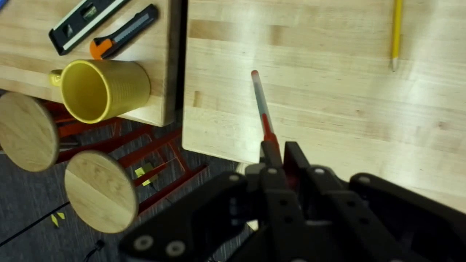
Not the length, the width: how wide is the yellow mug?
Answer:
The physical width of the yellow mug comes out to 0.080m.
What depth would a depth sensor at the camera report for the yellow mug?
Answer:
Measured from the camera, the yellow mug is 0.377m away.
